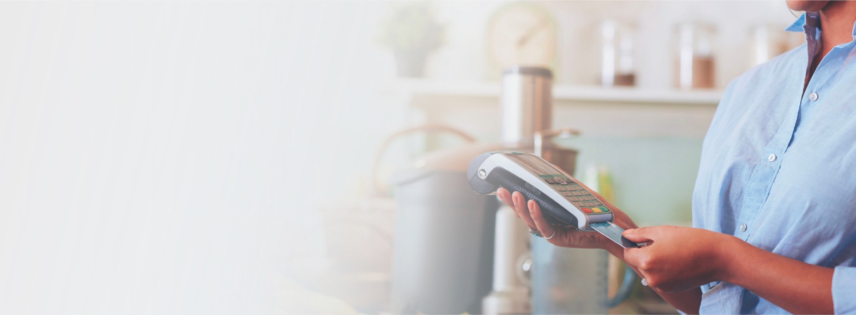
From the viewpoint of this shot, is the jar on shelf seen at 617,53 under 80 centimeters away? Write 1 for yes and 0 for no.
0
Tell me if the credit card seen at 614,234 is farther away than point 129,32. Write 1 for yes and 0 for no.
0
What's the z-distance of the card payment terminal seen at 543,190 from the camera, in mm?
608
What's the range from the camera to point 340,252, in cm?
137.3
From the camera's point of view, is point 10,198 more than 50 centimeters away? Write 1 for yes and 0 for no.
1
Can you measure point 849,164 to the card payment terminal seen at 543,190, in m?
0.248
